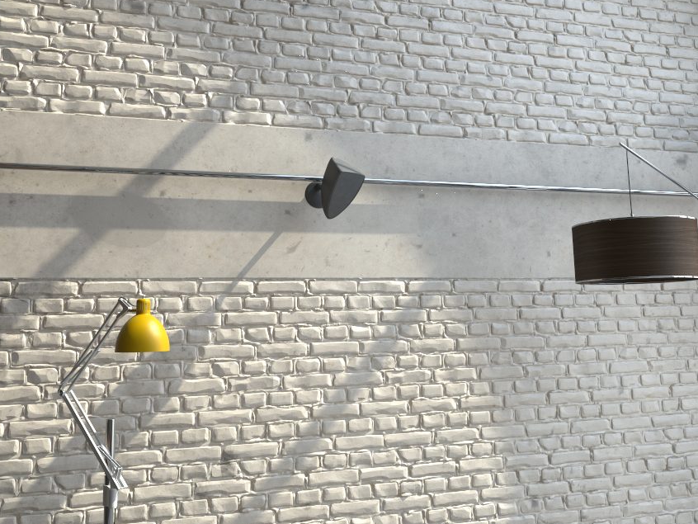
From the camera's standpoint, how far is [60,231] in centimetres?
336

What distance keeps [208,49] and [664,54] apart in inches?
113

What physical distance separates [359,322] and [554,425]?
4.10ft

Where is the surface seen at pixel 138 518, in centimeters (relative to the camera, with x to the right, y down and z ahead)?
(-95, 115, 337)

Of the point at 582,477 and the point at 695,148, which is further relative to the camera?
the point at 695,148

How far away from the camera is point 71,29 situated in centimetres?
345

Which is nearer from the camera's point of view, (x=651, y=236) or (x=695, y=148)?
(x=651, y=236)

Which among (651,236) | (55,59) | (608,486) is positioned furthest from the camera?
(608,486)

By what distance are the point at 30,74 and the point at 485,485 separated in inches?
120

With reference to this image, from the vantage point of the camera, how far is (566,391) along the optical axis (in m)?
4.11

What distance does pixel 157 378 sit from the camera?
3.45m

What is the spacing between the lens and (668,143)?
4.49 m

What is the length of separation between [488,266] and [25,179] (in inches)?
94.4

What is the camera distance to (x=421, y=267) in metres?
3.90

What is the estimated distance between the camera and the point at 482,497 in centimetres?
390

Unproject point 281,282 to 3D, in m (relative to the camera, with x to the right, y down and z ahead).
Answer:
(-0.34, 0.10, 3.66)

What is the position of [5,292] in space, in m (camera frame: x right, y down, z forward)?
(-1.54, 0.14, 3.27)

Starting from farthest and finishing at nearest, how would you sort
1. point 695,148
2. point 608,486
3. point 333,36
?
point 695,148
point 608,486
point 333,36

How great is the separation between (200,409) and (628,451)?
7.87 feet

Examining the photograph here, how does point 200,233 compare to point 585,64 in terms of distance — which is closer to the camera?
point 200,233

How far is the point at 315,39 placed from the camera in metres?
3.83

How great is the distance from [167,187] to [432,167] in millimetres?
1427

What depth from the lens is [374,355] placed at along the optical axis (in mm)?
3784
